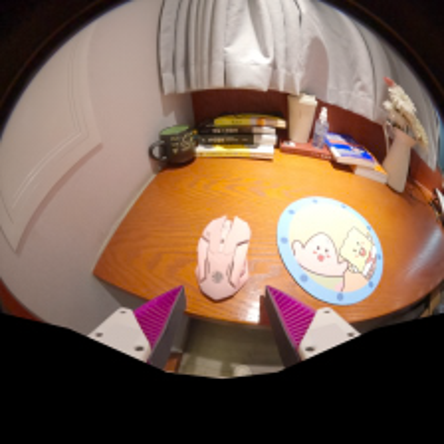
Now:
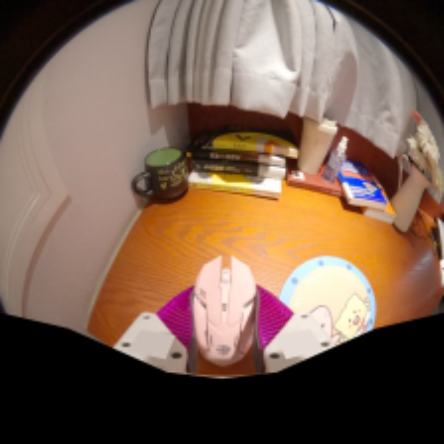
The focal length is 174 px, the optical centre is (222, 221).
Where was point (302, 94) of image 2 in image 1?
[279, 74]
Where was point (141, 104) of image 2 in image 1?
[156, 91]
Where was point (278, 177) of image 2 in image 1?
[270, 143]
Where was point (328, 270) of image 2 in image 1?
[322, 206]
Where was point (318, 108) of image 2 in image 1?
[294, 84]
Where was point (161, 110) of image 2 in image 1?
[171, 97]
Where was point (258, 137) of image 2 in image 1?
[252, 115]
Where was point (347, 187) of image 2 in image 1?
[334, 149]
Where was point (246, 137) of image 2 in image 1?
[242, 116]
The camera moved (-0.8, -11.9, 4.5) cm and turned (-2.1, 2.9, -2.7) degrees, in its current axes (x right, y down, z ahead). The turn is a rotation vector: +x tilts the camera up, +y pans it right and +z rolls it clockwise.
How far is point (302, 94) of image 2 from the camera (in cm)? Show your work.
In image 1: (279, 74)
Lens distortion: too large to triangulate
Estimated depth ≈ 22.3 cm
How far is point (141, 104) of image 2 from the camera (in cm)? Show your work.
In image 1: (156, 91)
Lens distortion: too large to triangulate
Estimated depth ≈ 25.4 cm
